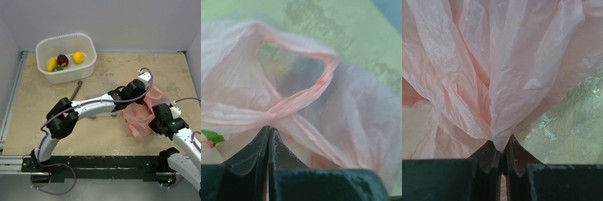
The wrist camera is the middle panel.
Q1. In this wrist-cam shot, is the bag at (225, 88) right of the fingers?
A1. No

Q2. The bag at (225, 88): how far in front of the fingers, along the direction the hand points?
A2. About 10.6 centimeters

